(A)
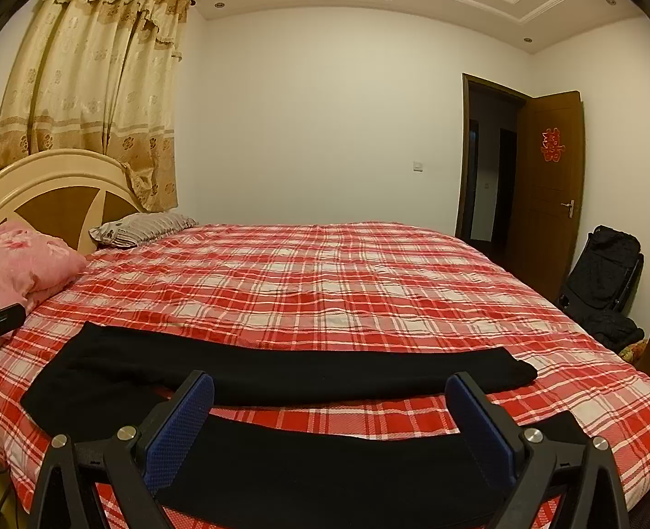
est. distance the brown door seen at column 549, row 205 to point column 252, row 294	2.69 meters
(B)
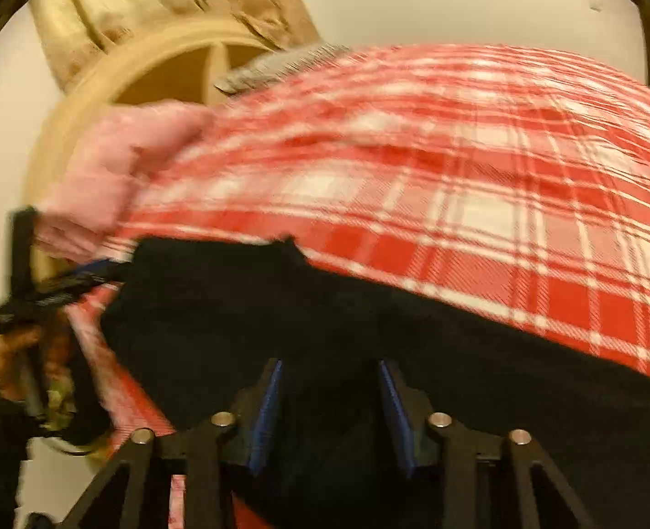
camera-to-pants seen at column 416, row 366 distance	0.12 meters
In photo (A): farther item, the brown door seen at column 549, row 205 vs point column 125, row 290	The brown door seen at column 549, row 205
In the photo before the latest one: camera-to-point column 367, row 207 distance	2.40 meters
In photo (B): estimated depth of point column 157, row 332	0.20 meters
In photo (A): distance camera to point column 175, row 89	1.64 meters
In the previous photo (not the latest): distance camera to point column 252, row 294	0.67 meters
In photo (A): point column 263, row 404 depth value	0.32 meters
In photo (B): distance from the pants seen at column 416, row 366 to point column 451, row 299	0.05 meters
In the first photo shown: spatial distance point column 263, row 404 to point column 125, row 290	0.59 meters
